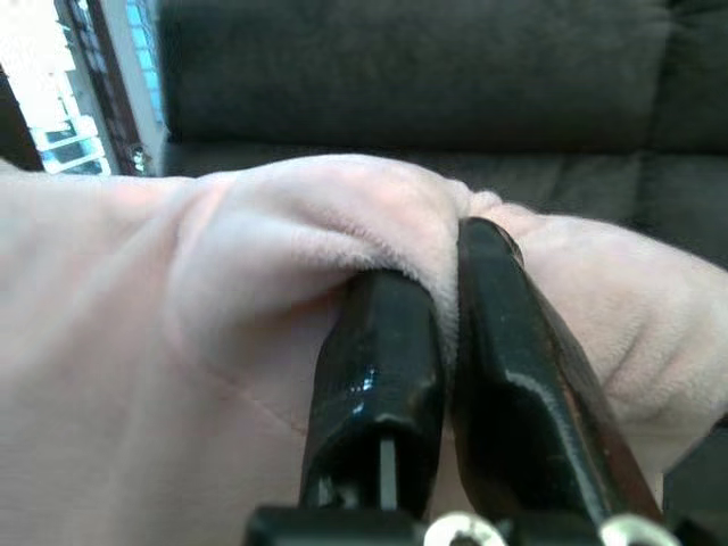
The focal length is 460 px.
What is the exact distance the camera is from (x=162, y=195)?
0.386 ft

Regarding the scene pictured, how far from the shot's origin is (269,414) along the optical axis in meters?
0.086

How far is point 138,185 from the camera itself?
0.126 m

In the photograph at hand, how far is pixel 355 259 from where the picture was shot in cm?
6.7

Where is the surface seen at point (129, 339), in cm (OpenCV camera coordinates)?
(-5.0, 1.6, 9.8)

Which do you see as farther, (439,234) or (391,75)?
(391,75)

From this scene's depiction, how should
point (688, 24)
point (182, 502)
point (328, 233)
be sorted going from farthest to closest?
point (688, 24), point (182, 502), point (328, 233)

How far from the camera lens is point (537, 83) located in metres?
0.537

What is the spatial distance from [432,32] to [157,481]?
1.871 feet

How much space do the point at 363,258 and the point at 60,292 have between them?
8.4 centimetres

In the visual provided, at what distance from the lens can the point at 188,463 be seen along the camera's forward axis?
0.294 ft

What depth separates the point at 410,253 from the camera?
0.067 m

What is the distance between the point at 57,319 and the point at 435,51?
541 mm

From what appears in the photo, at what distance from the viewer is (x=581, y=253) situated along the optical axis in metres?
0.088

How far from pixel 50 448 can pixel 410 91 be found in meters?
0.547

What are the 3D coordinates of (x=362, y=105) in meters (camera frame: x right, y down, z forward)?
(-0.001, -0.203, 0.589)

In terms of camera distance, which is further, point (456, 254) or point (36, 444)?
point (36, 444)

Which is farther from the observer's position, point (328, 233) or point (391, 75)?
point (391, 75)

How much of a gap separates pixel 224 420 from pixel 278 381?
15 millimetres

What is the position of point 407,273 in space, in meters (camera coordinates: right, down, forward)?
(0.006, 0.001, 0.066)

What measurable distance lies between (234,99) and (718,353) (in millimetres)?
654

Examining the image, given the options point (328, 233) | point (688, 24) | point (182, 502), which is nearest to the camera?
point (328, 233)

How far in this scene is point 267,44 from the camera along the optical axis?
0.598 meters
